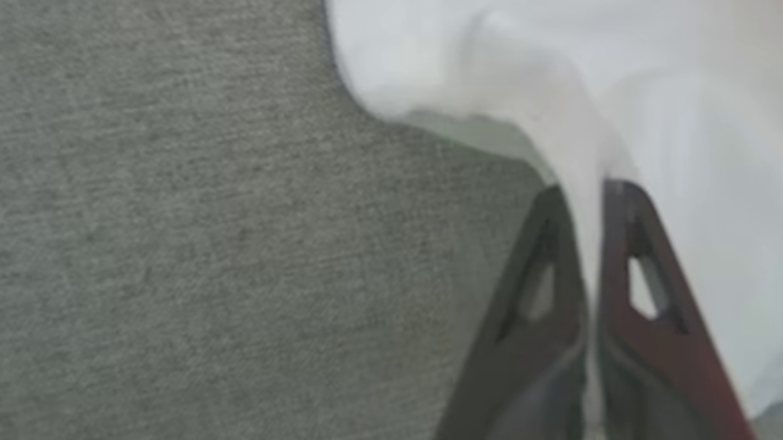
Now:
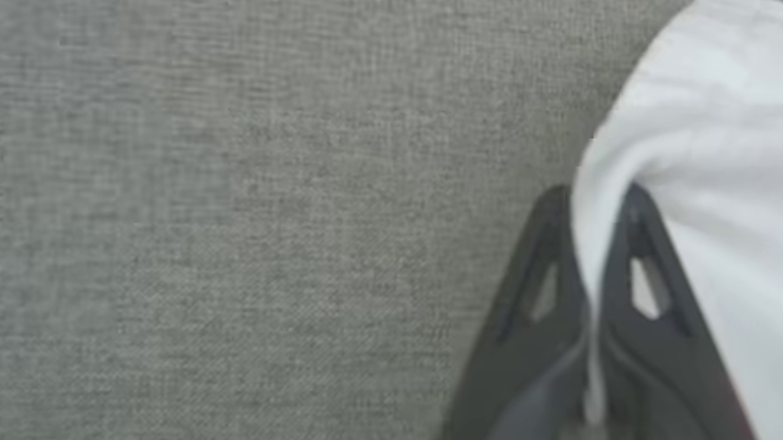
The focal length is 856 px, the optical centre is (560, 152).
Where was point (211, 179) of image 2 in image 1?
out of view
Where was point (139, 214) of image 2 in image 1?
out of view
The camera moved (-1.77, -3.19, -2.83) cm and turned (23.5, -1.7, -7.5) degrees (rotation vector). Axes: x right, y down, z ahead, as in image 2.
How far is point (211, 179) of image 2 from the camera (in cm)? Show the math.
In image 1: out of view, so can't triangulate
Depth: about 17.0 cm
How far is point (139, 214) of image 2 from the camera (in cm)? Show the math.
In image 1: out of view, so can't triangulate
Depth: about 16.4 cm
